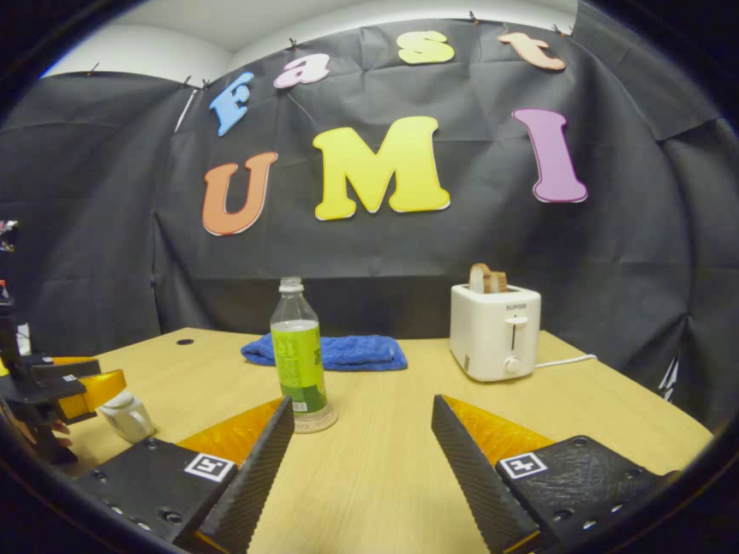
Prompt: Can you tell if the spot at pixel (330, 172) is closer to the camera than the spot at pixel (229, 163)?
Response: Yes.

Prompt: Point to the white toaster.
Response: (496, 330)

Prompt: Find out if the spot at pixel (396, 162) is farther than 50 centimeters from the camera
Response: Yes.

